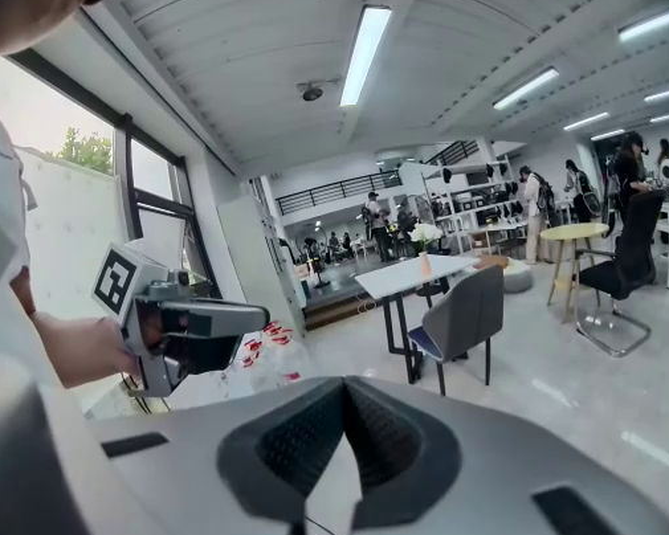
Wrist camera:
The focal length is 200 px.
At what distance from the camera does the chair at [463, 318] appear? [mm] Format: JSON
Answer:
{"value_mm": 715}
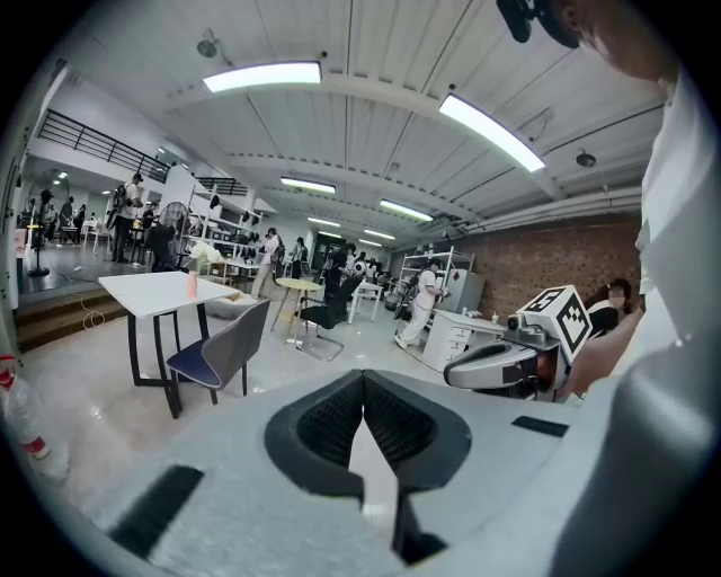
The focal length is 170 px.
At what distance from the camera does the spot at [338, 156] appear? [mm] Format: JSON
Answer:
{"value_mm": 2547}
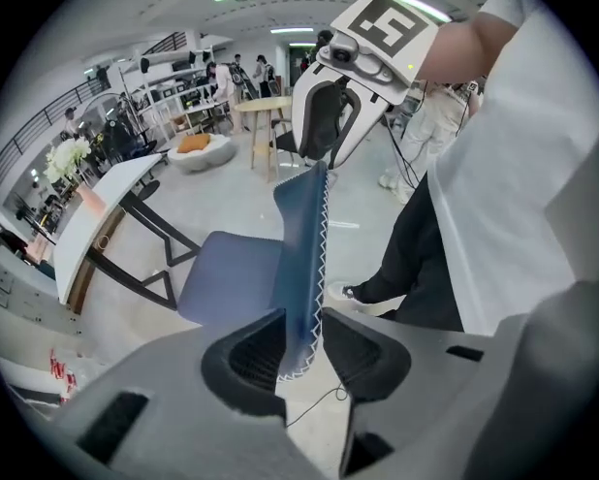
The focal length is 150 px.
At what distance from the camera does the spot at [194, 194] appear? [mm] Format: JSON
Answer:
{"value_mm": 1406}
